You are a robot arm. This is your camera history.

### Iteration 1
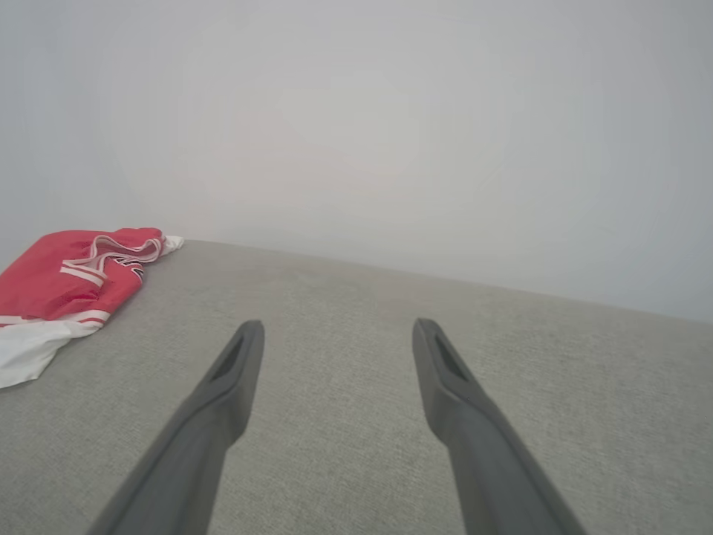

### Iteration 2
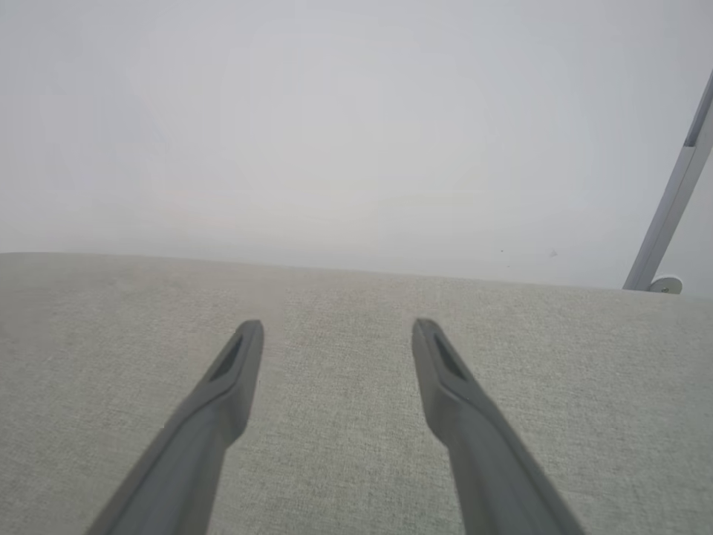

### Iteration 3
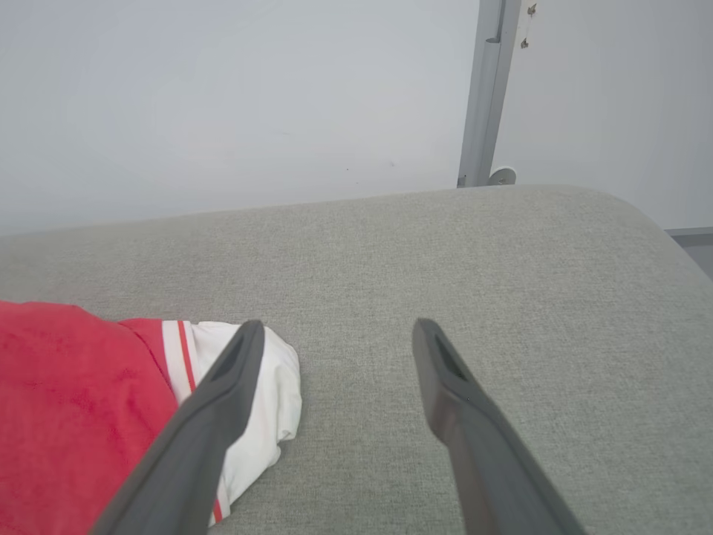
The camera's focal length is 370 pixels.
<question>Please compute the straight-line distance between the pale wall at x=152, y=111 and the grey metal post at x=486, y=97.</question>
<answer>453 mm or so.</answer>
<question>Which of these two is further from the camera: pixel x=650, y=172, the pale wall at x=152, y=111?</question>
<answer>Pixel x=650, y=172, by depth.</answer>
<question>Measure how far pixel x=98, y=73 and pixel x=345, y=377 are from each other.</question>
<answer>Around 481 mm.</answer>
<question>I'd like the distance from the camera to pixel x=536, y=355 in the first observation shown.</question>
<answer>Roughly 306 mm from the viewpoint.</answer>
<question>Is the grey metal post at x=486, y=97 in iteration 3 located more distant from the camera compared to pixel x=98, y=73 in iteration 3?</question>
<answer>yes</answer>
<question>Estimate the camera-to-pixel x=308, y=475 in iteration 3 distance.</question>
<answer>I'd say 204 mm.</answer>
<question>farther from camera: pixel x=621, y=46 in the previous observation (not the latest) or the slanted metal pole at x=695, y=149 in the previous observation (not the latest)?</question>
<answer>That would be the slanted metal pole at x=695, y=149 in the previous observation (not the latest).</answer>
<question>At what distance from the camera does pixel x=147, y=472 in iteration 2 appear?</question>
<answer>The depth is 60 mm.</answer>
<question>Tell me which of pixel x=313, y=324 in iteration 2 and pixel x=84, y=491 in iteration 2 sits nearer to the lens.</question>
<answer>Pixel x=84, y=491 in iteration 2 sits closer.</answer>
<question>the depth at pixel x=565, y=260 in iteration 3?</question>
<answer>I'd say 320 mm.</answer>
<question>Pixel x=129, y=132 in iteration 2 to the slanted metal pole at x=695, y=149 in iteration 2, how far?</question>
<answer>It comes to 729 mm.</answer>
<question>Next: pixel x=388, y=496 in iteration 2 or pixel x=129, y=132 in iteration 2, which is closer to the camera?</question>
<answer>Closer: pixel x=388, y=496 in iteration 2</answer>
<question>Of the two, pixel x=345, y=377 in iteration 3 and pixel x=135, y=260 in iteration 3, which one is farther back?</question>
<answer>Pixel x=135, y=260 in iteration 3, by depth.</answer>
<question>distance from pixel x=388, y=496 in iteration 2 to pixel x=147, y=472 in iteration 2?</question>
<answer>Estimated: 165 mm.</answer>
